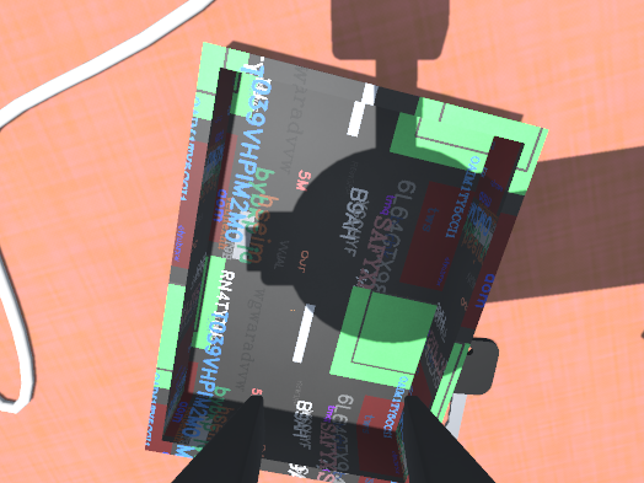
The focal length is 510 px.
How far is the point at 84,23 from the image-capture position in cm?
18.0

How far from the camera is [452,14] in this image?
6.97 inches

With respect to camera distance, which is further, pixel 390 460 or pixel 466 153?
pixel 390 460

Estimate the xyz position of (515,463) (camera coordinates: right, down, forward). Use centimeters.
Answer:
(9.3, 10.6, 23.8)

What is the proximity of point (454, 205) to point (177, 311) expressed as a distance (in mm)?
110

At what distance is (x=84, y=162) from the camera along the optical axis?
19.5 cm

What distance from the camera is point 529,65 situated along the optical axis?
0.597ft

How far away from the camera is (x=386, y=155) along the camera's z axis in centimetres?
19.0

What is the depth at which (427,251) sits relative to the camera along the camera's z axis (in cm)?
20.2

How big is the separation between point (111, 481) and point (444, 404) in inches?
6.47

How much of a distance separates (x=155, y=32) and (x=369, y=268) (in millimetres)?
115

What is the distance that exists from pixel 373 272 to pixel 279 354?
5.4 centimetres

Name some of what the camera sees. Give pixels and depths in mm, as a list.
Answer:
- tray (328, 263): 204 mm
- key (472, 379): 220 mm

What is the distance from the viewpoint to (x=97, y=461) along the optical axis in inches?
9.43

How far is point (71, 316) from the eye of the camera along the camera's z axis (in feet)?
0.708

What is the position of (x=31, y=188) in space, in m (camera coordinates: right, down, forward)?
(-0.111, -0.020, 0.199)
